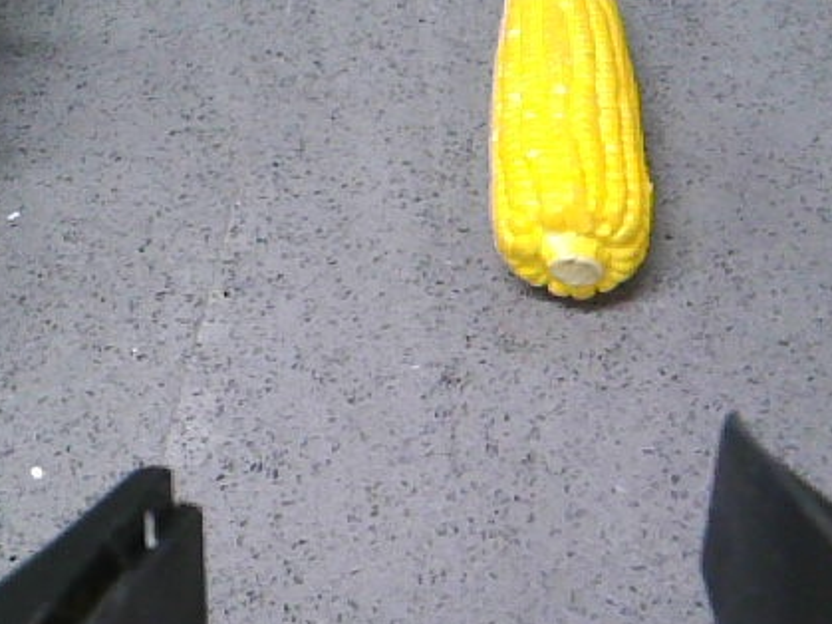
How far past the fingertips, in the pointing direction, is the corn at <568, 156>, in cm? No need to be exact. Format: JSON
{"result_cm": 19}
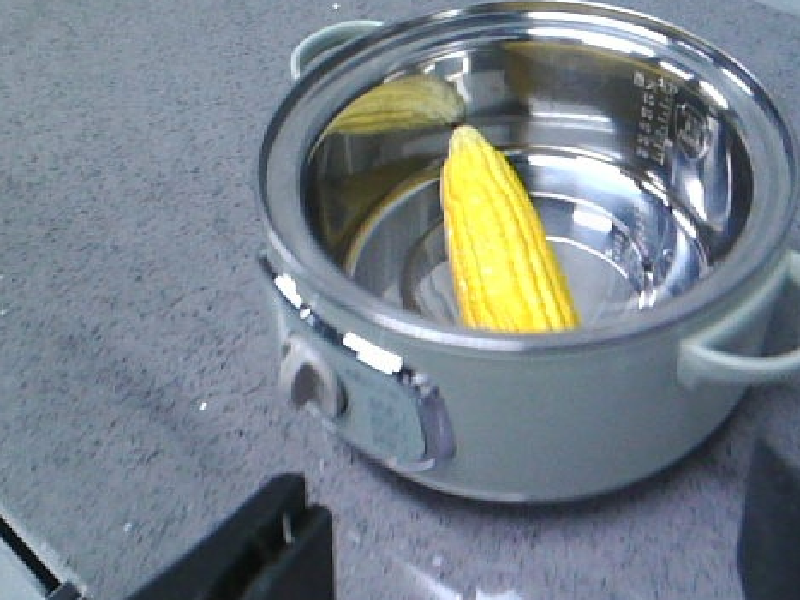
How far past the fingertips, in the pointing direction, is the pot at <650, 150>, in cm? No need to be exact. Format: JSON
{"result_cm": 36}
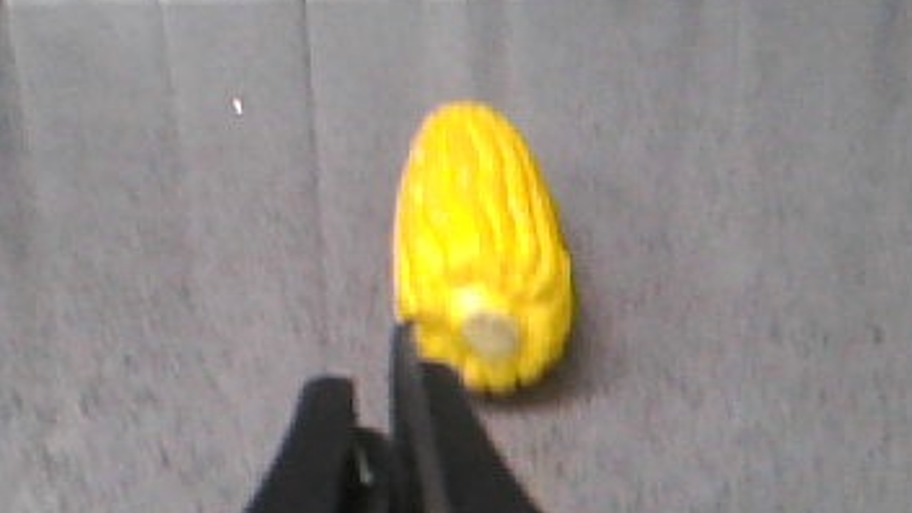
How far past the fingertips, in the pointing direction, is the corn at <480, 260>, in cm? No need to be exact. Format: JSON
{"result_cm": 21}
